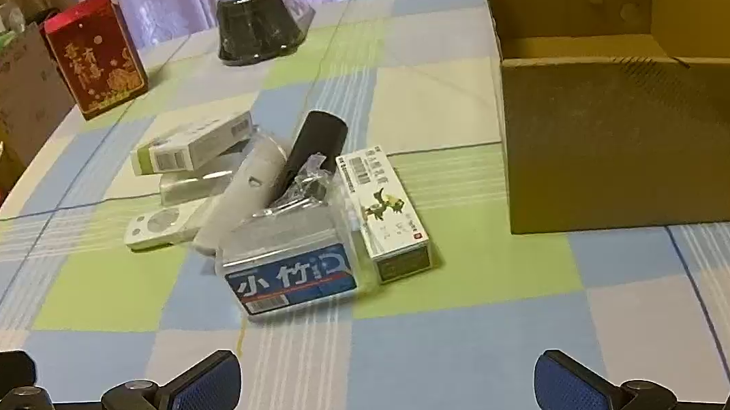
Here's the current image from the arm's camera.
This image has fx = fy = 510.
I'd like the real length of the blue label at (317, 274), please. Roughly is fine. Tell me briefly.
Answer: It's about 73 mm long.
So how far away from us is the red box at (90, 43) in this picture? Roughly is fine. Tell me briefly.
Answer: 576 mm, roughly.
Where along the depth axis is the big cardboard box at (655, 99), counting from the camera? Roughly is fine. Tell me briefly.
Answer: Depth: 254 mm.
